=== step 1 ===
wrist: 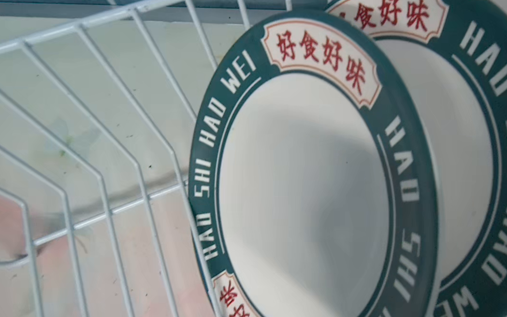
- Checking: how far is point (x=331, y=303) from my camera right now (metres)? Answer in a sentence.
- Point (x=331, y=303) sits about 0.149 meters away.
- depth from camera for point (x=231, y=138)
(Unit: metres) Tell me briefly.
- 0.209 meters or so.
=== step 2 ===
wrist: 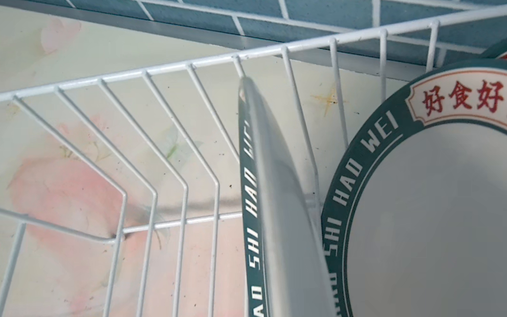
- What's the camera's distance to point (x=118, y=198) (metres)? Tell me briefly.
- 0.318 meters.
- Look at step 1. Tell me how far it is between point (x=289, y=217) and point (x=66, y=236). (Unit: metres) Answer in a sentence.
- They're about 0.185 meters apart.
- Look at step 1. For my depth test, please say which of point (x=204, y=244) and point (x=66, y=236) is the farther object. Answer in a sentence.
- Point (x=66, y=236) lies farther out.
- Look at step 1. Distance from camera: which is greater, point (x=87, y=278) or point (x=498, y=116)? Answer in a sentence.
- Point (x=87, y=278), it's more distant.
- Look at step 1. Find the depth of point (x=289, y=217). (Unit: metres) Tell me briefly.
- Around 0.176 meters.
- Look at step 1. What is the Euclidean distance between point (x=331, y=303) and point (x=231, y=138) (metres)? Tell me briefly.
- roughly 0.109 meters
